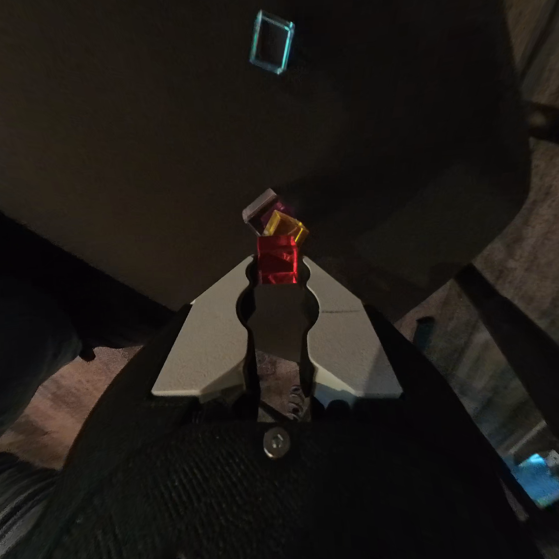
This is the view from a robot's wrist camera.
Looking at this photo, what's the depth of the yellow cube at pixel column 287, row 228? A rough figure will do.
approx. 18 cm
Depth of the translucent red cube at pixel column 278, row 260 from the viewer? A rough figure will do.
approx. 15 cm
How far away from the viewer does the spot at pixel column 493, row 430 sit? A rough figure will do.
approx. 207 cm
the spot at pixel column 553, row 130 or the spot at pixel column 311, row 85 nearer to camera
the spot at pixel column 311, row 85
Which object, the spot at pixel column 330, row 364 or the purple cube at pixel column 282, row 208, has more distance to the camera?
the purple cube at pixel column 282, row 208
